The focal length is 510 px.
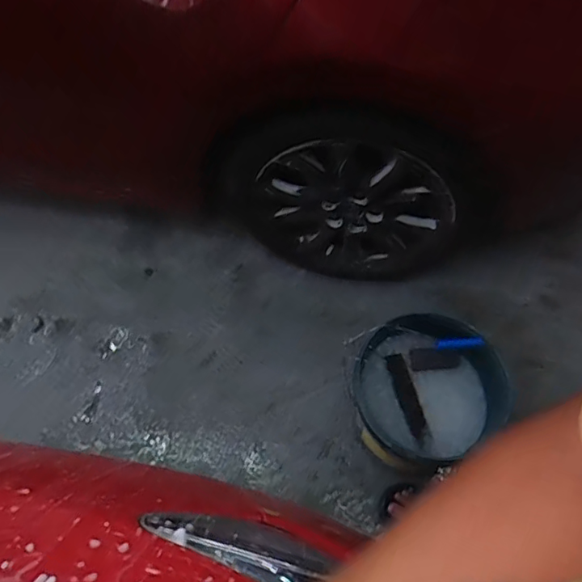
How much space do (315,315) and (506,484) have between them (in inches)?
50.44

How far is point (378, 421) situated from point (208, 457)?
49.1 centimetres

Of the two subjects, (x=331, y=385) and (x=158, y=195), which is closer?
(x=331, y=385)

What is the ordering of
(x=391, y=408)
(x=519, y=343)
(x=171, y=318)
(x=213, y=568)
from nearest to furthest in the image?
(x=213, y=568) → (x=391, y=408) → (x=519, y=343) → (x=171, y=318)

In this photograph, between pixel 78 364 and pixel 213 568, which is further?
pixel 78 364

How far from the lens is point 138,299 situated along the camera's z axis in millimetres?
1584

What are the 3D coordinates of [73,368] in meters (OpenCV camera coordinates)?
(-0.623, 0.221, 1.466)

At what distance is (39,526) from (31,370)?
3.811 feet

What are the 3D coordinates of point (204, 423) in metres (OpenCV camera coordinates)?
(-0.232, 0.357, 1.379)

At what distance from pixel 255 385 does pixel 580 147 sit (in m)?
1.050

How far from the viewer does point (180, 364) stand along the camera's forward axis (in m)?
1.462

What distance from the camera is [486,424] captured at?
1.120 meters

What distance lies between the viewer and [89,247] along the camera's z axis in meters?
1.680

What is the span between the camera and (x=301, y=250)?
61.42 inches

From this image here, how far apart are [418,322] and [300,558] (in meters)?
0.714

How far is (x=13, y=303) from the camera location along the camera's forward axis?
5.338 ft

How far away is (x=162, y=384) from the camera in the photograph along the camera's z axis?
1.434 meters

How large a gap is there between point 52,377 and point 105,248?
1.484ft

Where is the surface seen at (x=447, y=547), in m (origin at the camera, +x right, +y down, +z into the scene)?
(0.101, 0.166, 0.331)

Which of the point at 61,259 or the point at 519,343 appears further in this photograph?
the point at 61,259

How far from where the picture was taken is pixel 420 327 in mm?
1132

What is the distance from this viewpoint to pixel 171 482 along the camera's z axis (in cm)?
57.7

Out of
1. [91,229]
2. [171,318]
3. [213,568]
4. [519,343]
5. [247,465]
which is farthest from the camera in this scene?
[91,229]
